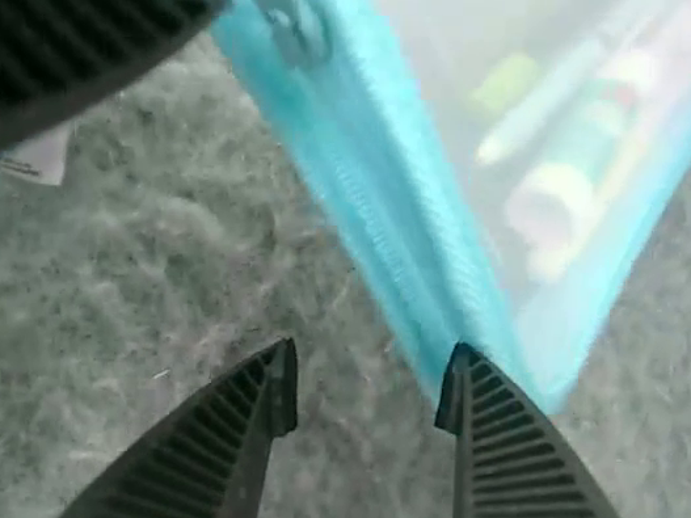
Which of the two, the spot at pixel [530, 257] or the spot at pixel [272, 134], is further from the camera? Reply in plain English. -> Of the spot at pixel [530, 257] and the spot at pixel [272, 134], the more remote from the camera is the spot at pixel [530, 257].
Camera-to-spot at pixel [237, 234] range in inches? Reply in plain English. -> Looking through the camera, the spot at pixel [237, 234] is about 6.7 inches away.
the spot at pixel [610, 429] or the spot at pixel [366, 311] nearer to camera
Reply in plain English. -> Between the spot at pixel [610, 429] and the spot at pixel [366, 311], the one more in the foreground is the spot at pixel [366, 311].
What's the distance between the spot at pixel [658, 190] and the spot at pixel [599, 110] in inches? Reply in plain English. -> The Euclidean distance from the spot at pixel [658, 190] to the spot at pixel [599, 110] measures 1.7 inches.
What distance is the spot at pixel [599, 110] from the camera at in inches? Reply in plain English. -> Measured from the camera, the spot at pixel [599, 110] is 8.5 inches away.
